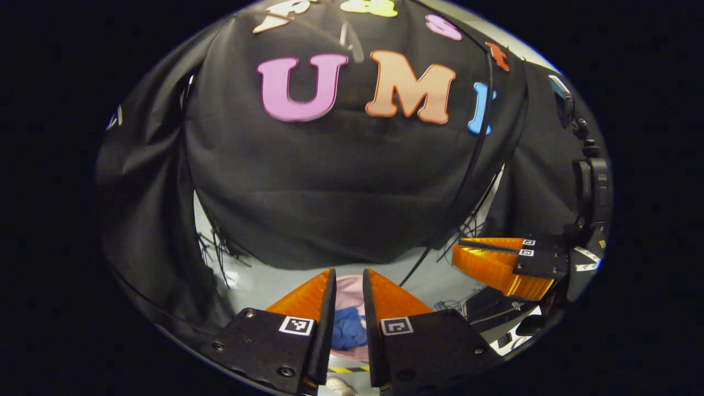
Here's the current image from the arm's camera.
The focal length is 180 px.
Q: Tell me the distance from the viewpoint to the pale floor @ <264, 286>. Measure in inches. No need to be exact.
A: I'd say 35 inches.
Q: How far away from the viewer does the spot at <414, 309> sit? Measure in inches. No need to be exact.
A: About 3 inches from the camera.
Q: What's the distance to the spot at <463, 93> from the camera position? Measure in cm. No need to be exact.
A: Depth: 48 centimeters.
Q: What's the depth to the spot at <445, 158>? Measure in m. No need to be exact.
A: I'd say 0.66 meters.
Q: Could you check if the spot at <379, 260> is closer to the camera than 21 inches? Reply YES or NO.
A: NO
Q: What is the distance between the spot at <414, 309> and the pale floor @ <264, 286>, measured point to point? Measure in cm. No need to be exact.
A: ~114 centimeters
